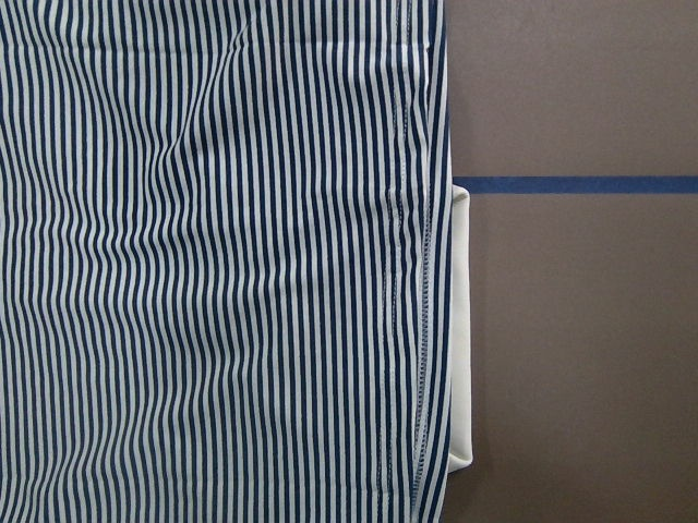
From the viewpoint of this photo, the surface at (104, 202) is 30 cm away.
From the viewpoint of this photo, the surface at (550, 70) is 28 cm away.
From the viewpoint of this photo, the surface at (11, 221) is 30 cm away.
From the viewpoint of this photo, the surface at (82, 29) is 29 cm away.
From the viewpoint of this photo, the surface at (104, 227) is 30 cm away.
